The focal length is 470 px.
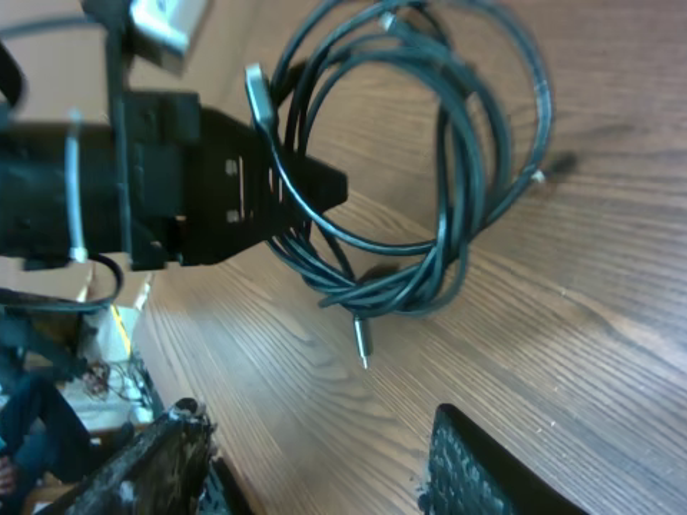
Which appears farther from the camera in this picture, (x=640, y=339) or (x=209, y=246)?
(x=640, y=339)

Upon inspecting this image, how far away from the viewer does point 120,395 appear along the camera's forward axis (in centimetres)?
297.5

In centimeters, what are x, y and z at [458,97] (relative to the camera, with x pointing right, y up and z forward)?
(4.7, 6.6, 19.4)

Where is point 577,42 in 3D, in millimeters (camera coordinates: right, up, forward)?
(181, 167, 364)

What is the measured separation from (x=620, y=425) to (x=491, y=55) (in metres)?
0.316

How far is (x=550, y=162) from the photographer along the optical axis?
35.8 centimetres

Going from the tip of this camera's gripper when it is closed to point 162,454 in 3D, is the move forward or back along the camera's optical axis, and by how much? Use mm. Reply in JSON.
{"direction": "back", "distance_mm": 26}

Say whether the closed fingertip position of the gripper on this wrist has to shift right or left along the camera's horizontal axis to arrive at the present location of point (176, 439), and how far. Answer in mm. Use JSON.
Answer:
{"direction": "left", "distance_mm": 23}

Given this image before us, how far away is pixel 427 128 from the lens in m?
0.455

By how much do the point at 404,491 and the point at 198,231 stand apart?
302 mm

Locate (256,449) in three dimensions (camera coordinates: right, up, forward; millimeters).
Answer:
(-101, -223, 533)

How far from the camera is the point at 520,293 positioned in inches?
13.88

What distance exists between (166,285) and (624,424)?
2.362 ft

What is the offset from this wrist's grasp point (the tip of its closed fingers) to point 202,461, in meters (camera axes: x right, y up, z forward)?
(-0.023, -0.005, -0.007)

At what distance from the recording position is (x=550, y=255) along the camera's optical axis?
34.3cm

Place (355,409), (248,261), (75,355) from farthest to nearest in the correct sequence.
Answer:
(75,355) → (248,261) → (355,409)

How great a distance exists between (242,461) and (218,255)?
1.413 ft

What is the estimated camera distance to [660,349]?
28.4 centimetres

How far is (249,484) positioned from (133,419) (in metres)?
2.681

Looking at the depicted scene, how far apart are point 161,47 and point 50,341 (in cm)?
381.5

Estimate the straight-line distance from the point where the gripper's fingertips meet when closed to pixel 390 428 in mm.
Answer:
336

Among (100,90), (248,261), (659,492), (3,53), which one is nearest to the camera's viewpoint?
(3,53)

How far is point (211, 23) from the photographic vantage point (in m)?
0.765

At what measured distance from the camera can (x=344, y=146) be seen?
54.1cm

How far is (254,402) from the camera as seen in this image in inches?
21.87

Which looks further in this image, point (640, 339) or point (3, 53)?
point (640, 339)
